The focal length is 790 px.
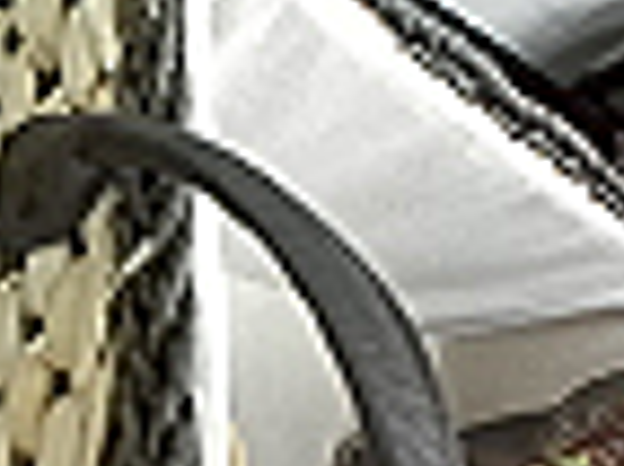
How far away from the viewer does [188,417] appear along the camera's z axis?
136 mm

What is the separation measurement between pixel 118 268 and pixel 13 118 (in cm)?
5.5

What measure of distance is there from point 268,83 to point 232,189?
0.378 feet

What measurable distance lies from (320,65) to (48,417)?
0.12 m

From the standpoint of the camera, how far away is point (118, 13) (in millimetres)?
163

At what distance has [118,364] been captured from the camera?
0.454ft

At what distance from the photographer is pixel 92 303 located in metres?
0.14

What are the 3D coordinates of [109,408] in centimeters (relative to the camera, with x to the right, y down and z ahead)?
(-3.6, 3.1, 13.5)

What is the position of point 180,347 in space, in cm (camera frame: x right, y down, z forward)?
(-2.4, 2.0, 13.9)

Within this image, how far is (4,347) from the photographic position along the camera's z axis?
0.505 feet

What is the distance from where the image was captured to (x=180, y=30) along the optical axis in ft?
0.53

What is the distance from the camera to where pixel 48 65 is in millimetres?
173

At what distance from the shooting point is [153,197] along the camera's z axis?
147 millimetres

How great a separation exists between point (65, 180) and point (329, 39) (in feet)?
0.30

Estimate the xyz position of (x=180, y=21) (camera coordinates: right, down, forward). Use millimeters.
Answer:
(-27, -43, 160)

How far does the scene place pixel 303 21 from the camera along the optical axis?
0.20 metres
